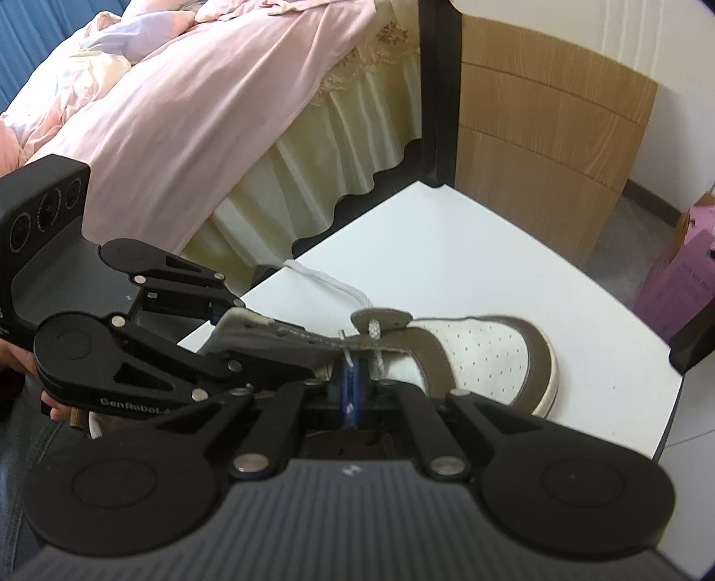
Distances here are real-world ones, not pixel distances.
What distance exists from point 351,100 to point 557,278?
1.666 ft

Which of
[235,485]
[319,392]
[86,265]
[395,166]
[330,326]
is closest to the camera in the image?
[235,485]

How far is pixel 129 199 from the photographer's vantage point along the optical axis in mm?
369

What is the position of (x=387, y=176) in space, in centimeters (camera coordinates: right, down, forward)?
(8.8, -25.8, 73.4)

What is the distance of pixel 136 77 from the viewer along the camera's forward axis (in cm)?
37.6

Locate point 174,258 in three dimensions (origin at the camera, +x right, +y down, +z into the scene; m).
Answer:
(-0.116, -0.020, 0.200)

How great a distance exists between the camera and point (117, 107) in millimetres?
326

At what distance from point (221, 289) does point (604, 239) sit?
936 mm

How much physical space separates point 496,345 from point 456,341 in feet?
0.080

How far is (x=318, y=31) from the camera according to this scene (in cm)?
43.6

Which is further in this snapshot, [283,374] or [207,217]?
[207,217]

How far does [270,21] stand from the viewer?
40.5cm

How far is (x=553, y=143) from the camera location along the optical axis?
18.58 inches

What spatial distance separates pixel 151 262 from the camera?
0.184m

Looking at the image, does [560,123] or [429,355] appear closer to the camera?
[429,355]

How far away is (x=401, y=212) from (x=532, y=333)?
190 mm

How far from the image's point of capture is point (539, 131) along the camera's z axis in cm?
47.6
